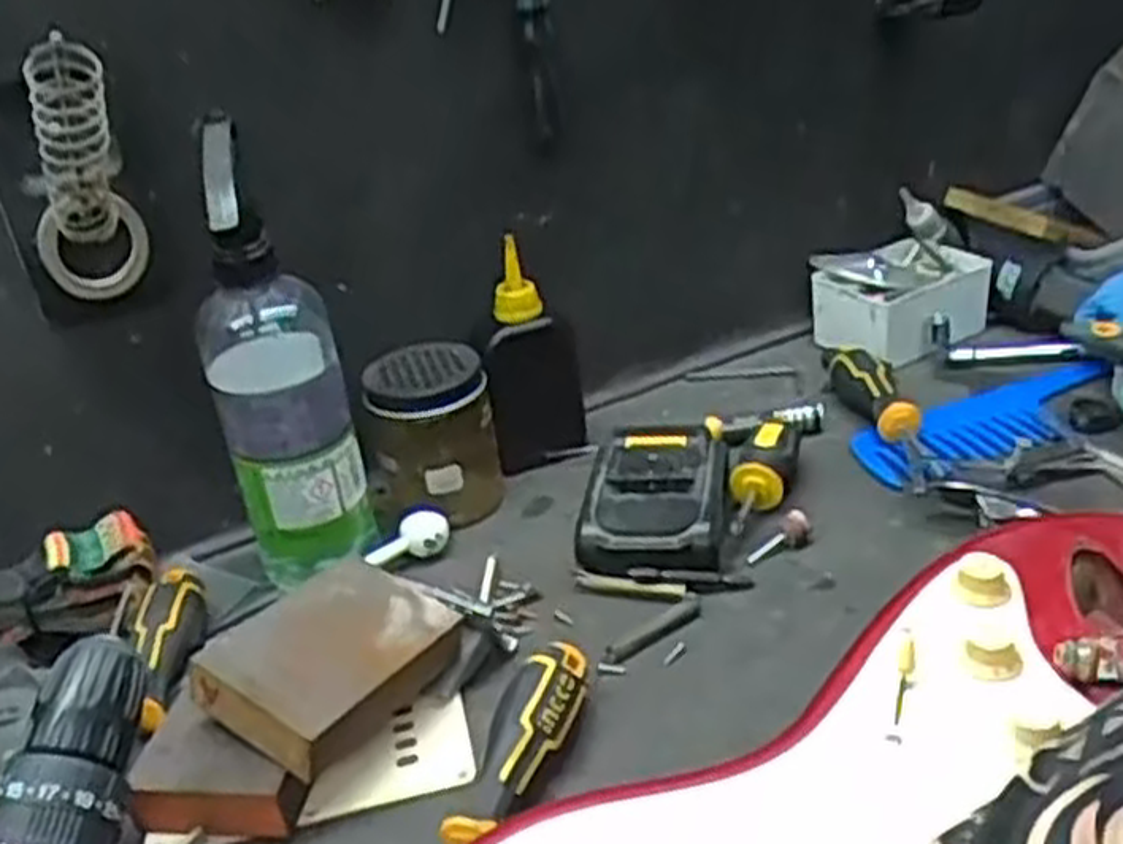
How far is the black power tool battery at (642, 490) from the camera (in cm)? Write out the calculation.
Endpoints: (575, 522), (728, 522)
Real span ~ 8.2 cm
Apparent span = 728 - 575 = 153 px
Focal length ~ 1150 px
Depth = focal length * real span / apparent span = 1150 * 8.2 / 153 = 61.6 cm
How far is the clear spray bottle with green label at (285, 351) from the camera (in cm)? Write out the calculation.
Endpoints: (203, 117), (331, 561)
Real span ~ 24.2 cm
Apparent span = sqrt((331 - 203)**2 + (561 - 117)**2) = 462 px
Depth = focal length * real span / apparent span = 1150 * 24.2 / 462 = 60.2 cm
